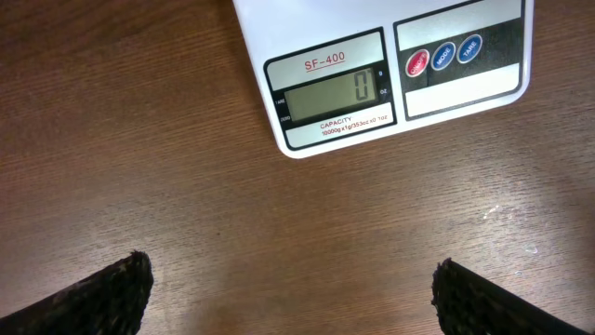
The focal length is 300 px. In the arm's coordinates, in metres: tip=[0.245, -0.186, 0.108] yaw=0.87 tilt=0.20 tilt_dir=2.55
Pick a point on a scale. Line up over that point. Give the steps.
Scale: pixel (376, 68)
Spot straight below the gripper: (300, 173)
Error right in the image ≈ 0.043 m
Error up in the image ≈ 0.069 m
Image right, in the arm's axes = (cos(yaw), sin(yaw)) = (cos(0.87), sin(0.87)) = (0.645, 0.764)
Image up, in the arm's axes = (-sin(yaw), cos(yaw)) = (-0.764, 0.645)
Move = error right × image right + error up × image up = 0.043 × (0.645, 0.764) + 0.069 × (-0.764, 0.645) = (-0.025, 0.077) m
New position = tip + move = (0.245, -0.186) + (-0.025, 0.077) = (0.220, -0.109) m
Distance to move = √((-0.025)² + 0.077²) = 0.081 m
Lined up before the move (within 0.02 m)? 0.081 ≥ 0.02, so no
